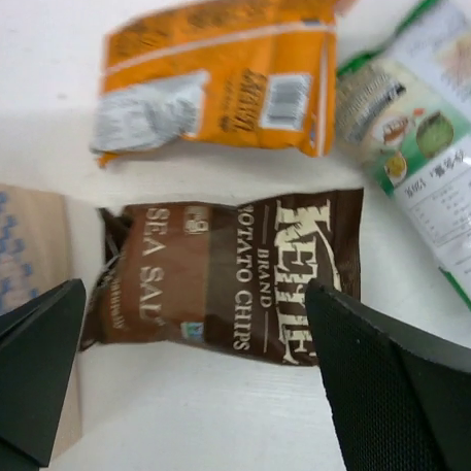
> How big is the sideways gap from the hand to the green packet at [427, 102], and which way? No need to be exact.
Around 18 cm to the right.
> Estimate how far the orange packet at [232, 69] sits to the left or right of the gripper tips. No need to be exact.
That's 3 cm to the right.
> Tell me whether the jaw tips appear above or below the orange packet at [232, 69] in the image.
The jaw tips appear below the orange packet at [232, 69] in the image.
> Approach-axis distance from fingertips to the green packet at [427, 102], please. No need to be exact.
Something like 19 cm.
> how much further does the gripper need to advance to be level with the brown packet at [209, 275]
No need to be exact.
Something like 12 cm.
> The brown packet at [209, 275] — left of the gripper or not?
no
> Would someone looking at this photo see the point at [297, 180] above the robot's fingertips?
Yes.
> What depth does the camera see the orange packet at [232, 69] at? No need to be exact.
Looks like 33 cm.
